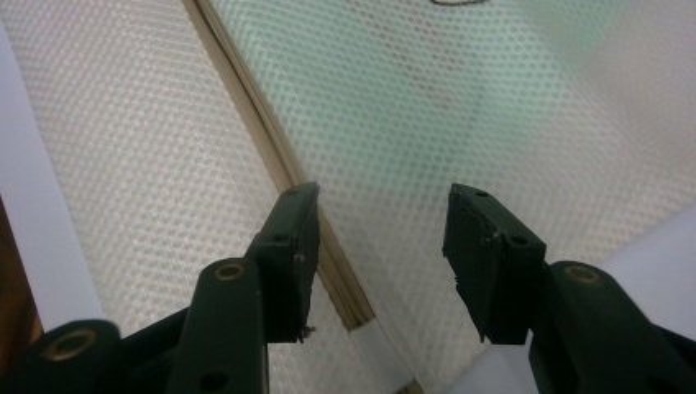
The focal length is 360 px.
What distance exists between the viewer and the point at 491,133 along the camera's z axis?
158 millimetres

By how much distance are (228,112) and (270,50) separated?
0.03 meters

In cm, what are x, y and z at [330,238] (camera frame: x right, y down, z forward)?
(-0.7, 1.7, 14.2)

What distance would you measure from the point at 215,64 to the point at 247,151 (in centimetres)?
4.6

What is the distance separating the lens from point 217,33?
6.54 inches

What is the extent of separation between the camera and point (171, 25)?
0.17 m

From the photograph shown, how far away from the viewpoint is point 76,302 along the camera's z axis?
0.446 feet

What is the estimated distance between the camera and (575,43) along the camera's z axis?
172 millimetres

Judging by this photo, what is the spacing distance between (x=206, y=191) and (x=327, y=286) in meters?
0.06

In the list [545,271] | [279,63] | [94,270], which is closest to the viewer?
[545,271]

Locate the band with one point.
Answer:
[279, 155]

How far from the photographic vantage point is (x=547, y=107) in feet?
0.53

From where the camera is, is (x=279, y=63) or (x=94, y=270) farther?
(x=279, y=63)

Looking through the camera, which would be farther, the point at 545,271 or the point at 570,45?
the point at 570,45

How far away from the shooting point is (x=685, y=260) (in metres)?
0.15

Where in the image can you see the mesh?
(394, 105)

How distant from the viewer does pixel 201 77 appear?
0.16 meters

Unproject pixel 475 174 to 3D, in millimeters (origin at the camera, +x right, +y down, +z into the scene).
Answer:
(55, -9, 152)

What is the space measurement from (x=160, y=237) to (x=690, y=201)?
8.81 inches
